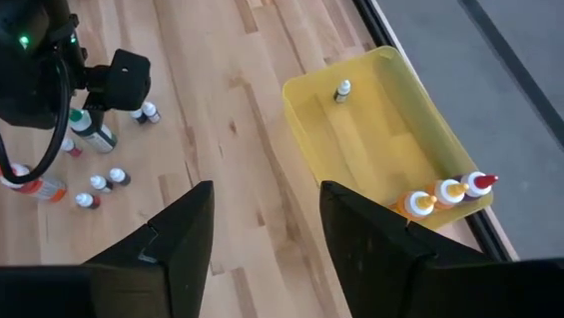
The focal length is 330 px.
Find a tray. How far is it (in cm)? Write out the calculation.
Position in the image: (380, 145)
Endpoints: (305, 156), (433, 104)
Size in the image = sqrt((433 - 305)^2 + (156 - 104)^2) = 138 px
Actual size ≈ 20.1 cm
Distance from the camera = focal length * actual size / size in the image = 330 * 20.1 / 138 = 48.1 cm
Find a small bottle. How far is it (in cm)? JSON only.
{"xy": [46, 189], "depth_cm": 43.1}
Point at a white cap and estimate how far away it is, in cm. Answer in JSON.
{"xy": [117, 174], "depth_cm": 44.6}
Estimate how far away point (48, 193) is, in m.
0.441
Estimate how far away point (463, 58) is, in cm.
154.3
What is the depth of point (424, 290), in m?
0.060
